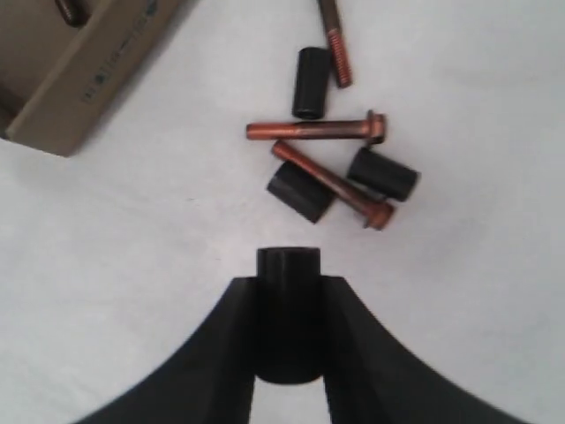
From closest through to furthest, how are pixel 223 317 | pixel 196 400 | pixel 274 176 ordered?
pixel 196 400, pixel 223 317, pixel 274 176

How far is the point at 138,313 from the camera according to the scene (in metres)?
0.247

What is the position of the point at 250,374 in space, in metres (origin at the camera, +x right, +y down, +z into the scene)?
(-0.008, 0.043, 0.103)

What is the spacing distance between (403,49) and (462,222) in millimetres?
107

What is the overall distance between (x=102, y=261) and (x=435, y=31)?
0.235 m

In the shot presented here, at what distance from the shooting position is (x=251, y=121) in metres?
0.256

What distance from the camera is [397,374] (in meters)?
0.072

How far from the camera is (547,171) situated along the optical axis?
0.258 metres

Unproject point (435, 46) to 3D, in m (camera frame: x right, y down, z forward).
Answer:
(0.090, -0.087, 0.261)

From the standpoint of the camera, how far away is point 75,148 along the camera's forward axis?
25.2 cm

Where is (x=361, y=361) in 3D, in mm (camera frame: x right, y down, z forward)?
(14, 29, 76)

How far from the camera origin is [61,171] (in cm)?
25.1

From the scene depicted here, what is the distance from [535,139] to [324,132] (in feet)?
0.412

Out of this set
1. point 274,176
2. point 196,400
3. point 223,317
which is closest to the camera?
point 196,400

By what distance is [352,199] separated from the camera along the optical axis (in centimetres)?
24.3

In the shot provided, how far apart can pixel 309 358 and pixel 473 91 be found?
0.697 ft

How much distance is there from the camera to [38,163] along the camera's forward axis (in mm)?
251

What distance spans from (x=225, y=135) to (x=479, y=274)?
0.168 meters

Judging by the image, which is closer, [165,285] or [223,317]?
[223,317]

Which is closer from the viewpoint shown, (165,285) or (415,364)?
(415,364)

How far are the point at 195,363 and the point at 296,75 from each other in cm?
20.8

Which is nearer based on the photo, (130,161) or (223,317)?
(223,317)

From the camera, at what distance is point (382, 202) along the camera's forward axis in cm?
24.4
